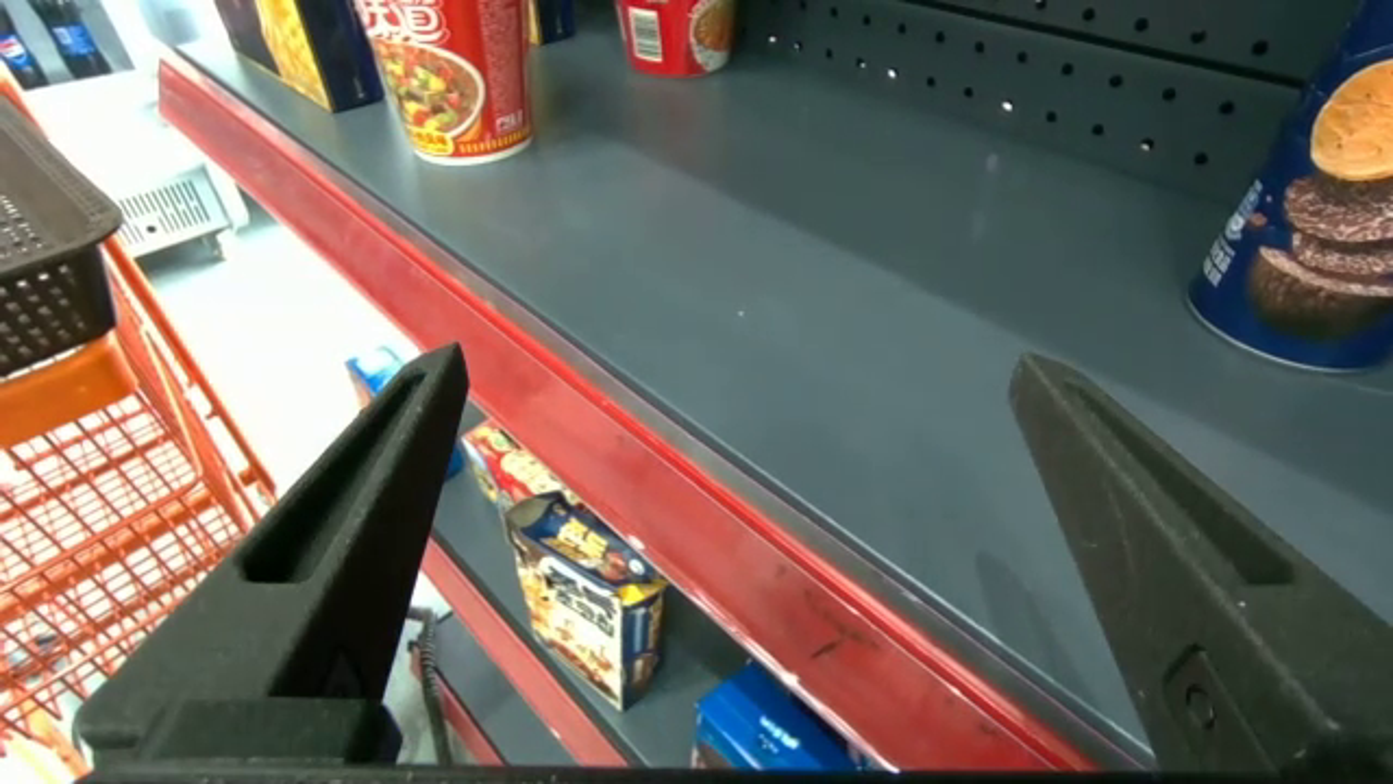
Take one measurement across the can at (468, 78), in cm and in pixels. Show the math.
Actual span: about 7.2 cm
Edge pixels: (383, 84), (526, 75)
Apparent span = sqrt((526 - 383)^2 + (84 - 75)^2) = 143 px
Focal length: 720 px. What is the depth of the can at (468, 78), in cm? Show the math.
Depth = focal length * actual span / apparent span = 720 * 7.2 / 143 = 36.3 cm
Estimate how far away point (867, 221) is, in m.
0.35
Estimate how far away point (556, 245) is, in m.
0.33
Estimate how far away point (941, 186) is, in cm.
37.2
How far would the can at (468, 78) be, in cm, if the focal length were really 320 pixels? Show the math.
Depth = focal length * actual span / apparent span = 320 * 7.2 / 143 = 16.1 cm
